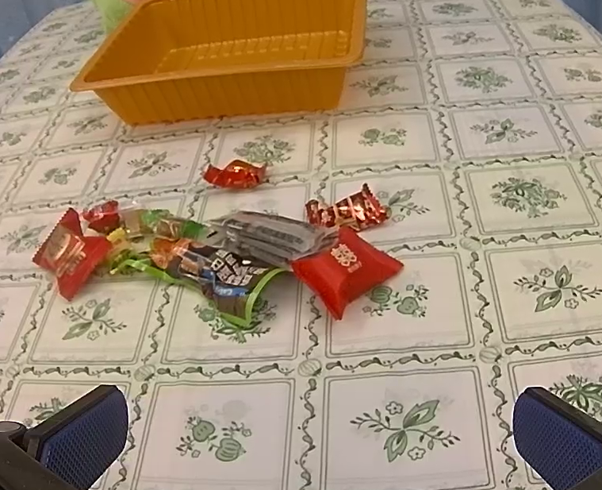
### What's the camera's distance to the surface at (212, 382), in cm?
32.9 cm

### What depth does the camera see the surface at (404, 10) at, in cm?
65.9 cm

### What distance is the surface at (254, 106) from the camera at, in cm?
52.2 cm

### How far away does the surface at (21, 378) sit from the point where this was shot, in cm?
35.1 cm

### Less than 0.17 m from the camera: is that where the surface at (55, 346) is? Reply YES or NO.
NO

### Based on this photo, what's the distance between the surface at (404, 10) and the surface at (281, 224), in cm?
40.7 cm

